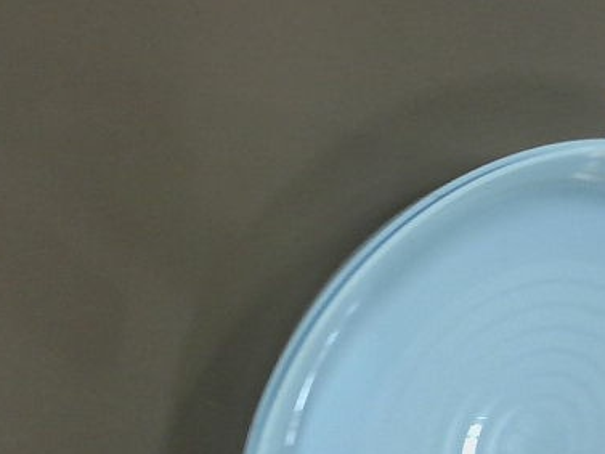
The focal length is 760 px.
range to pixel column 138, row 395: 19.5 cm.
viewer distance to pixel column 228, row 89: 18.3 cm.
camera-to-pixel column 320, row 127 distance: 19.1 cm.
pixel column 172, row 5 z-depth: 17.5 cm.
